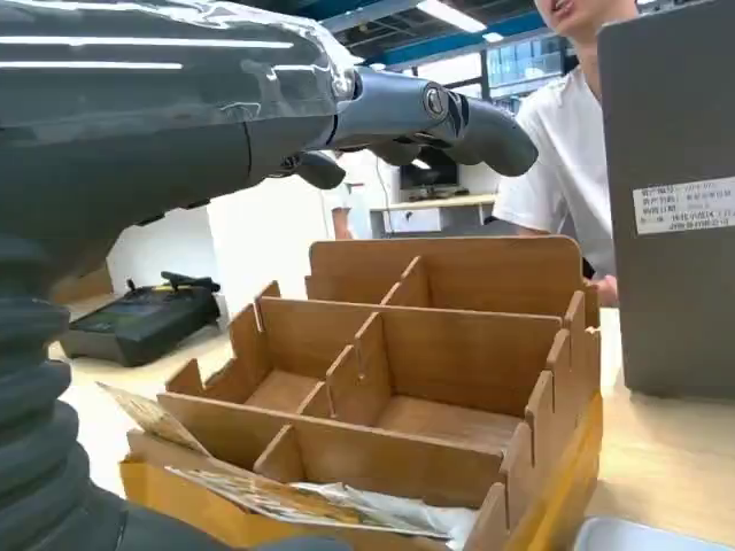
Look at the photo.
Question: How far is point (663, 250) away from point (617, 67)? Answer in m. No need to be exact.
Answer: approx. 0.12 meters

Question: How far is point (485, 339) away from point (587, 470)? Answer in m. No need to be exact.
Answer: approx. 0.09 meters

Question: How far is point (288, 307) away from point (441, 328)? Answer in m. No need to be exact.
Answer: approx. 0.11 meters

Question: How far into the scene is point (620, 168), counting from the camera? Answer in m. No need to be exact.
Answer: approx. 0.29 meters

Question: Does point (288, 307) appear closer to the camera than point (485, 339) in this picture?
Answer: no

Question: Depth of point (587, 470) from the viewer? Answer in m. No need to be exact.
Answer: approx. 0.25 meters

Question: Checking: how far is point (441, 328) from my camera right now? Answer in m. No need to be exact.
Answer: approx. 0.27 meters

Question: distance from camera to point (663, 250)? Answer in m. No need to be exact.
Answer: approx. 0.30 meters

